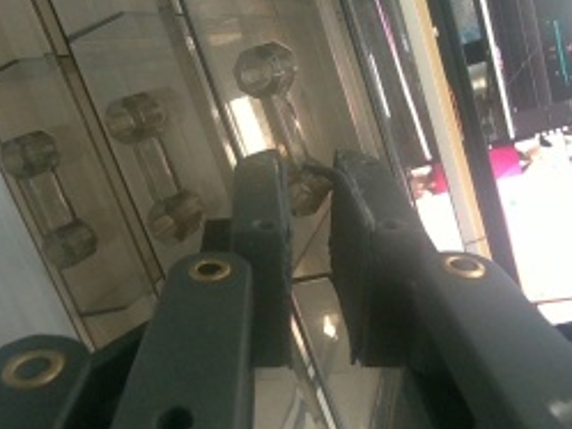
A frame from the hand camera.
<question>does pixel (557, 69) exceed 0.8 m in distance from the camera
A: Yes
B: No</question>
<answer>A</answer>
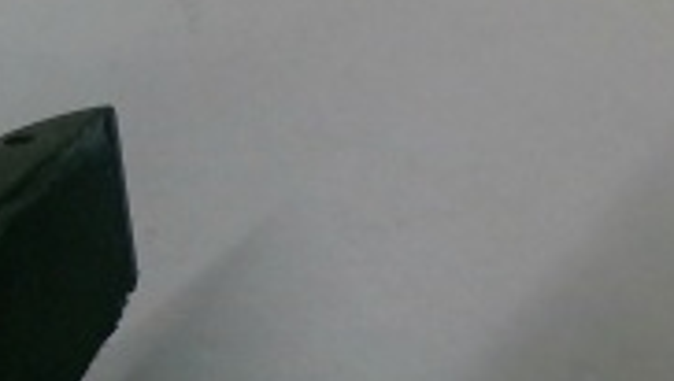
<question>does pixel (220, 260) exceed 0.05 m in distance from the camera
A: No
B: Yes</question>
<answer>B</answer>
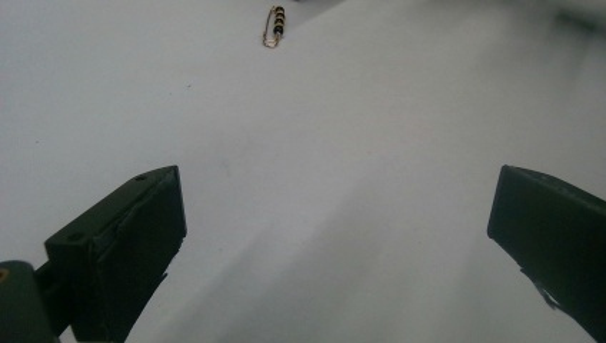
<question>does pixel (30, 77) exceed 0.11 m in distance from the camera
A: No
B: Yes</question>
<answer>B</answer>
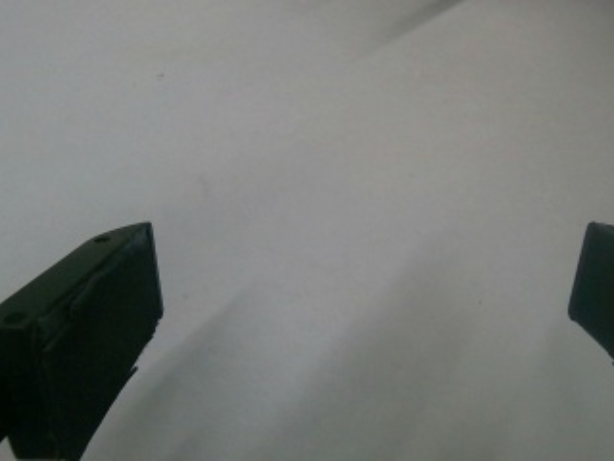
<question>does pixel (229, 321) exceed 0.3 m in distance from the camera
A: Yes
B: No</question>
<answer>B</answer>
